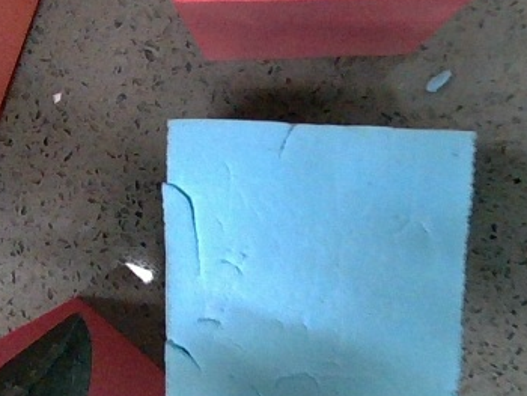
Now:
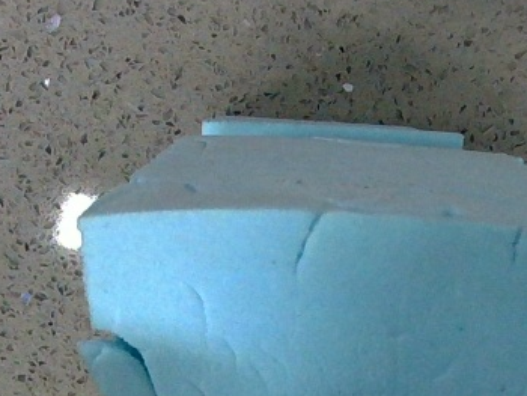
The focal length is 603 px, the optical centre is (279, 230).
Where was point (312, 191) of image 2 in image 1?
moved
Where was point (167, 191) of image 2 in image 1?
moved
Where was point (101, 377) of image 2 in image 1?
moved
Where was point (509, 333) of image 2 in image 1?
moved
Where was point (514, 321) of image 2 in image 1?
moved
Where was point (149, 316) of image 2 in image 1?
moved
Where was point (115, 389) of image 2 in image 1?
moved
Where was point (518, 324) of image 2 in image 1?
moved
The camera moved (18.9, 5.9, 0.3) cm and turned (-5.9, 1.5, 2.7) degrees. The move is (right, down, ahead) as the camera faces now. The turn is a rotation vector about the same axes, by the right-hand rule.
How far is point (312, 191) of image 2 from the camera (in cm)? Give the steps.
In image 1: it moved, so can't triangulate
Depth by eye ≈ 6.7 cm
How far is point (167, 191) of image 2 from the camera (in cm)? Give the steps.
In image 1: it moved, so can't triangulate
Depth by eye ≈ 6.7 cm
